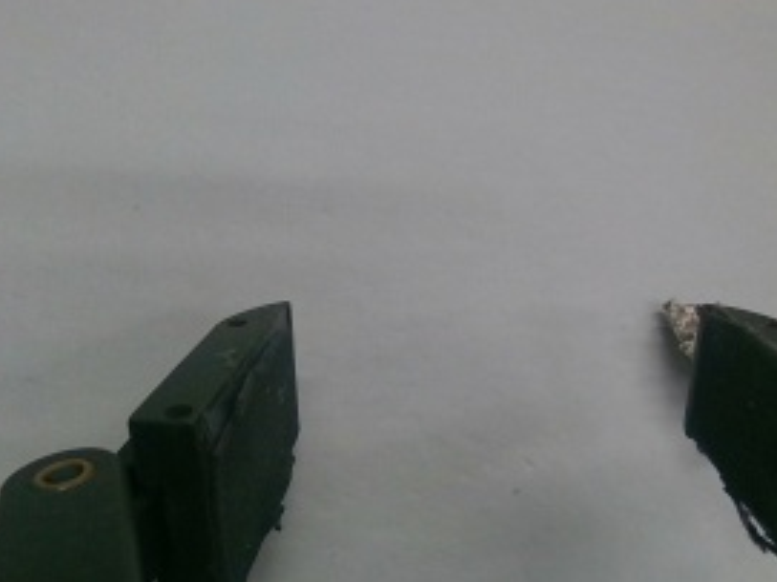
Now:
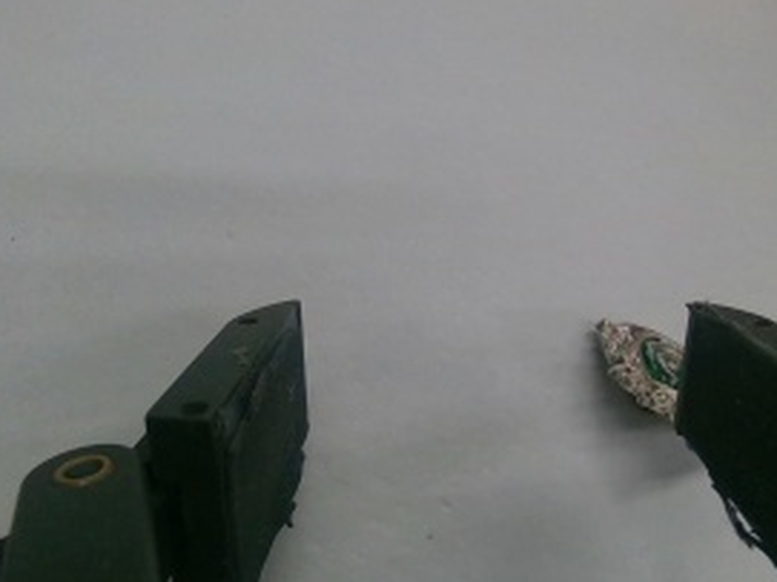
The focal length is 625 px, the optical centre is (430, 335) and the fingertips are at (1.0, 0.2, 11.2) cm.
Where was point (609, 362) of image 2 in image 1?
[678, 339]
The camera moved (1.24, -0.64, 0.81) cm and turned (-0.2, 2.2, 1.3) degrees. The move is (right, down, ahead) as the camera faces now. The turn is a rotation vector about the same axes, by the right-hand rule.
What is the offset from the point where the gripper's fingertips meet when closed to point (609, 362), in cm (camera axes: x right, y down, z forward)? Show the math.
Same point in image 1: (678, 339)
Lens distortion: small
Without the rotation = (678, 339) rotated by (0.2, -2.2, -1.3) degrees = (651, 331)
Disparity in x = 651 − 609 = 42 px
Pixels from centre = 651 − 430 = 221 px
Depth = (focal length × move right − pixels from centre × move ahead) ÷ disparity = (625 × 1.24 − 221 × 0.81) ÷ 42 = (775 − 179.01) ÷ 42 = 595.99 ÷ 42 = 14.2 cm
Right of the camera = (x − centre x) × depth ÷ focal length = (609 − 430) × 14.2 ÷ 625 = 4.1 cm
Down from the camera = (y − centre y) × depth ÷ focal length = (362 − 335) × 14.2 ÷ 625 = 0.6 cm
Offset = (right, down, depth) − fingertips = (4.1, 0.6, 14.2) − (1.0, 0.2, 11.2) = (3.1, 0.4, 3.0) cm
Would closing now pinch that exact spot? no
